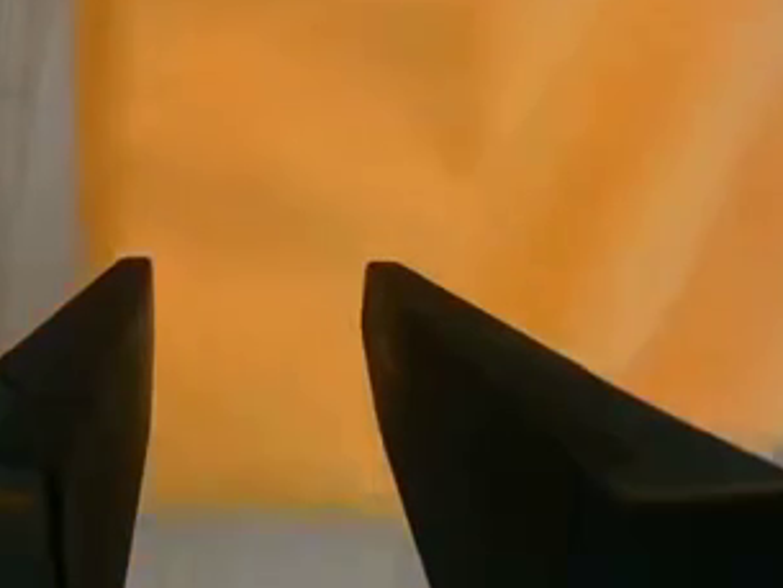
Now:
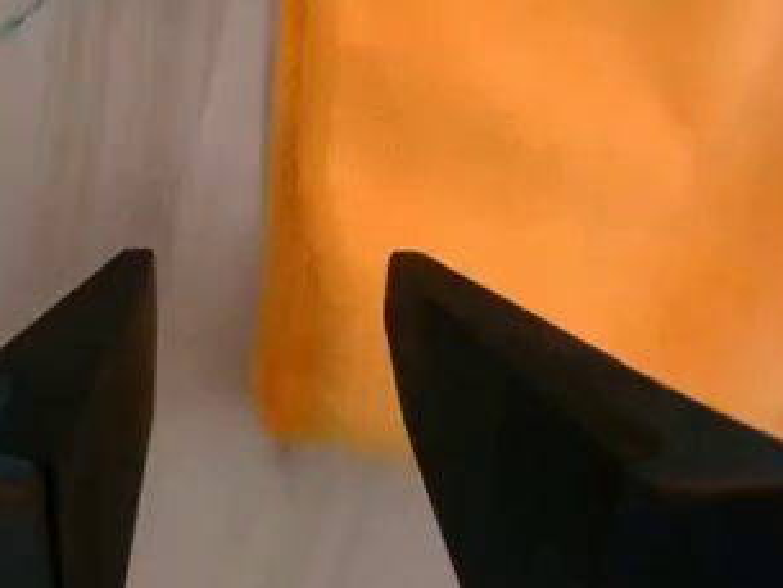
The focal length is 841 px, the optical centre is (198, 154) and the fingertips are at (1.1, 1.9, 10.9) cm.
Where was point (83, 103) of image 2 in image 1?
out of view
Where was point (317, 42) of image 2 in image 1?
[114, 148]
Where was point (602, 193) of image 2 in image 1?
[395, 247]
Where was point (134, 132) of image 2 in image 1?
out of view
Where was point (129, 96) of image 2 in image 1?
out of view
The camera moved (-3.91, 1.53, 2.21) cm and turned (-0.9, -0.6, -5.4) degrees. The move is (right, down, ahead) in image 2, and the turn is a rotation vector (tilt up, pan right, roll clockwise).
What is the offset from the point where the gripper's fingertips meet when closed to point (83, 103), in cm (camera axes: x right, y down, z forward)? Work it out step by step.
In image 1: out of view, so can't triangulate
Estimated depth: about 15.7 cm
Right of the camera = (x - centre x) * depth / focal length = (83 - 198) * 15.7 / 841 = -2.1 cm
Down from the camera = (y - centre y) * depth / focal length = (103 - 154) * 15.7 / 841 = -1.0 cm
Offset = (right, down, depth) - fingertips = (-2.1, -1.0, 15.7) - (1.1, 1.9, 10.9) = (-3.2, -2.9, 4.8) cm
Is that point where the fingertips would close? no
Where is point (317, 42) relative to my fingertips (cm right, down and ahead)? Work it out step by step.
In image 1: (114, 148)
Lens distortion: small
With the camera's turn undone = (114, 148) rotated by (0.9, 0.6, 5.4) degrees = (124, 127)
Disparity in x = 124 - 317 = -193 px
Pixels from centre = 124 - 198 = -74 px
Depth = (focal length * move right - pixels from centre * move ahead) / disparity = (841 * (-3.91) - (-74) * 2.21) / (-193) = (-3288.31 - (-163.54)) / (-193) = -3124.77 / (-193) = 16.2 cm
Right of the camera = (x - centre x) * depth / focal length = (317 - 198) * 16.2 / 841 = 2.3 cm
Down from the camera = (y - centre y) * depth / focal length = (42 - 154) * 16.2 / 841 = -2.2 cm
Offset = (right, down, depth) - fingertips = (2.3, -2.2, 16.2) - (1.1, 1.9, 10.9) = (1.2, -4.1, 5.3) cm
Is that point where the fingertips would close? no
